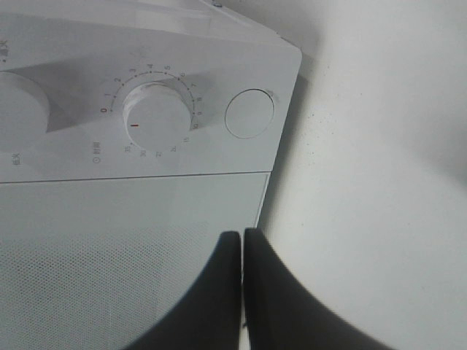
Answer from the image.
What gripper opening do I need for the round button at pixel 248,114 (mm)?
34
The door at pixel 110,241 and the microwave at pixel 88,219: distance (mm)?
23
